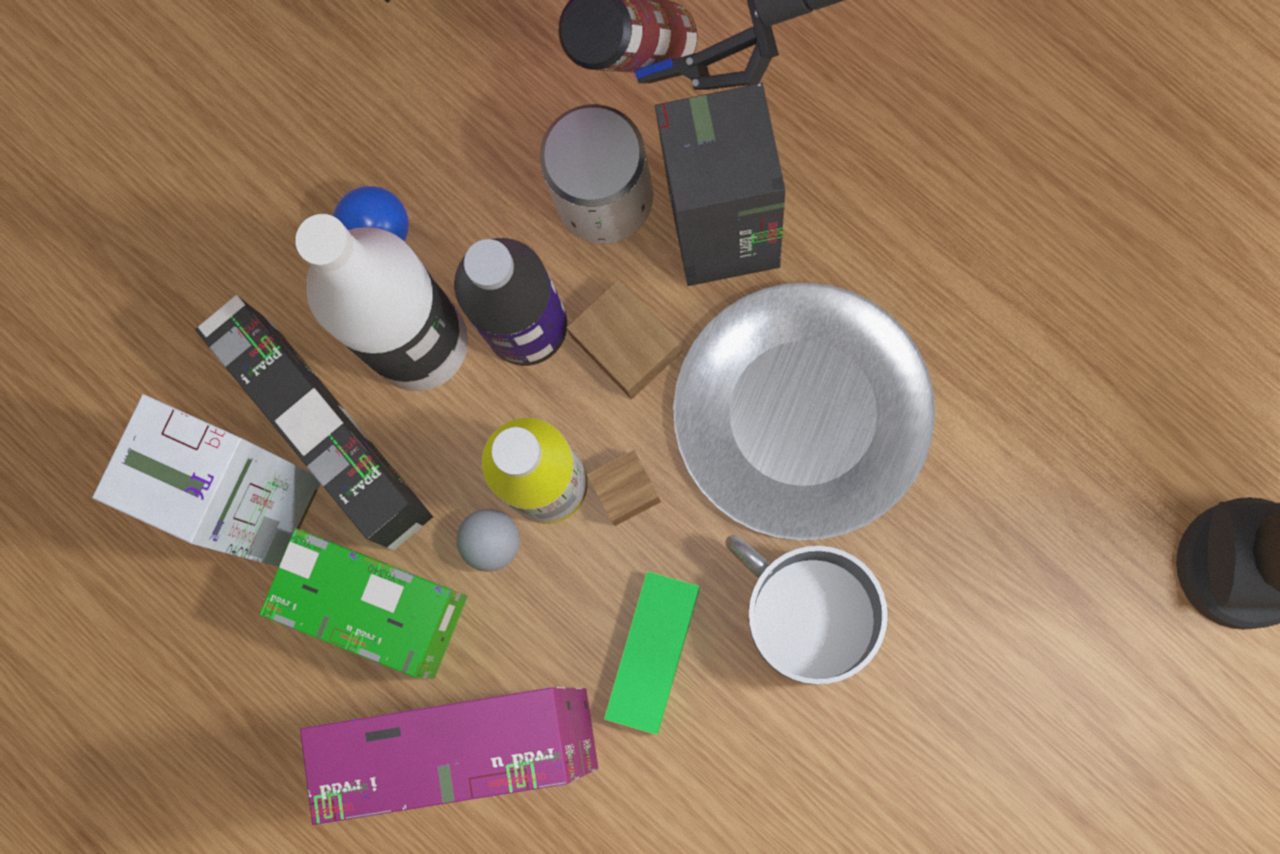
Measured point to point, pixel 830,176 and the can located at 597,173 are 20 centimeters apart.
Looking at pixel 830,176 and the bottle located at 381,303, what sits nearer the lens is the bottle located at 381,303.
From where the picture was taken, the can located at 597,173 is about 122 centimeters away.
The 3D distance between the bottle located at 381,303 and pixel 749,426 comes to 32 centimeters.
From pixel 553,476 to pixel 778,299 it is 24 centimeters.
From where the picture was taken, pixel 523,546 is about 129 centimeters away.
